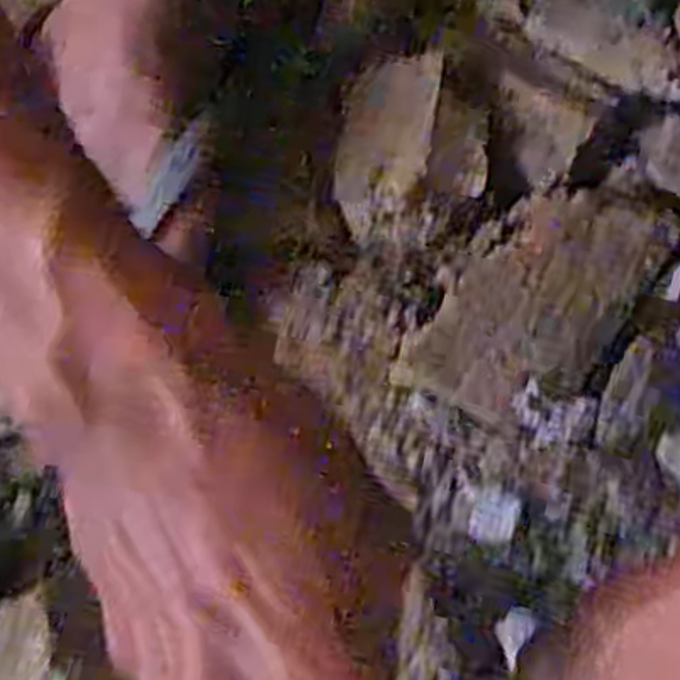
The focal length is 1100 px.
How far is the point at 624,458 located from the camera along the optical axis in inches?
15.75

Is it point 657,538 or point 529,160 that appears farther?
point 529,160

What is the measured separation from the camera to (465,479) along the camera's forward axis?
0.397 m

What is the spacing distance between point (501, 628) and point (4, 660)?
15.8 centimetres

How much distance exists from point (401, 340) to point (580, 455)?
0.266ft

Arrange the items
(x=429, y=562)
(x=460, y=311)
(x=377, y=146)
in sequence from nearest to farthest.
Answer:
1. (x=429, y=562)
2. (x=460, y=311)
3. (x=377, y=146)

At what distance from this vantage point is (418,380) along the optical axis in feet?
1.369

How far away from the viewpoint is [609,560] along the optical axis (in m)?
0.385

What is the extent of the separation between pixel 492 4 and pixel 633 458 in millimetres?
228

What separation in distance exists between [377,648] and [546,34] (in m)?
0.286

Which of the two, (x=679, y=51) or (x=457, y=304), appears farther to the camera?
(x=679, y=51)

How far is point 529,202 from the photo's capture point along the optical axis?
0.455m

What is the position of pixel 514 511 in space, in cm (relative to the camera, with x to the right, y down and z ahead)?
(6.1, 5.8, 38.6)

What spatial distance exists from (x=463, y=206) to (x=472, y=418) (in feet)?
0.321

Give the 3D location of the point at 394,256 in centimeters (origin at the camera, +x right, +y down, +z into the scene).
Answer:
(2.3, -3.4, 44.7)

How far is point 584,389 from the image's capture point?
409 mm

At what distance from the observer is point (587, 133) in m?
0.469

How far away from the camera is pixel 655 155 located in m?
0.465

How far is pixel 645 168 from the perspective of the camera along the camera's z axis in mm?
463

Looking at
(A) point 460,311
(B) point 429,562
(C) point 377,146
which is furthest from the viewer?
(C) point 377,146

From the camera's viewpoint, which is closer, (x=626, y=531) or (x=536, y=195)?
(x=626, y=531)

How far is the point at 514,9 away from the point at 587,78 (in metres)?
0.051

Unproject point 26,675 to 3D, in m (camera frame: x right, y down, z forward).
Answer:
(-0.096, 0.102, 0.347)
